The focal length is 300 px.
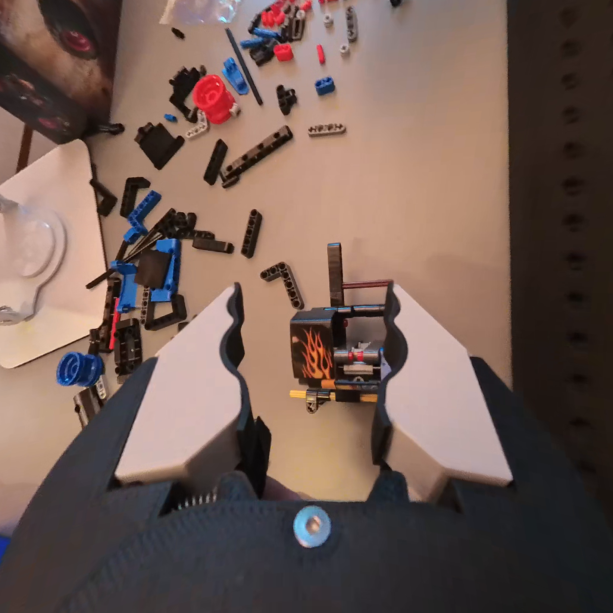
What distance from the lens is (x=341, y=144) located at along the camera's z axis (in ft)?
0.788

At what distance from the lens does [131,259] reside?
289 mm

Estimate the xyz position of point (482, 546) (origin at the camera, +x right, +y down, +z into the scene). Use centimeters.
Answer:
(2.7, 3.7, 4.5)

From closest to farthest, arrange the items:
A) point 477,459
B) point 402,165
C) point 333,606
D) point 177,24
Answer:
point 333,606
point 477,459
point 402,165
point 177,24

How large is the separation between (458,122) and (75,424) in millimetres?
410

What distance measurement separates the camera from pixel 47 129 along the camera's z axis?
1.081 feet

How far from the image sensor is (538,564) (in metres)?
0.045

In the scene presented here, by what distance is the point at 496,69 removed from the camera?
209 mm

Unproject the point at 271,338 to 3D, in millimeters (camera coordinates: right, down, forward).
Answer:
(-27, 26, 233)

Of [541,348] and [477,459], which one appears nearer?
[477,459]

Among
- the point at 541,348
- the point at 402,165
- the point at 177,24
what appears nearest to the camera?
the point at 541,348

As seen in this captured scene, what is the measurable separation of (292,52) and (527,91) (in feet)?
0.625

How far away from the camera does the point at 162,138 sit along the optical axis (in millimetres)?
302

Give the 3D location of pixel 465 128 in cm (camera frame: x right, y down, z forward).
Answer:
(11.0, -12.3, 21.0)

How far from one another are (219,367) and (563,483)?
3.26 inches

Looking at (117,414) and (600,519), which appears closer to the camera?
(600,519)

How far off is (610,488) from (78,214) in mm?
466

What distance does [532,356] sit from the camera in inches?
6.42

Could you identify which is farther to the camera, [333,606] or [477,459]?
[477,459]

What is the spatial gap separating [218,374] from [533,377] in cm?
17.0

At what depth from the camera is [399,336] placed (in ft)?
0.318

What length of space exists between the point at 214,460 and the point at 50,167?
1.425 feet

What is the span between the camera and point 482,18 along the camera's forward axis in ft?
0.715
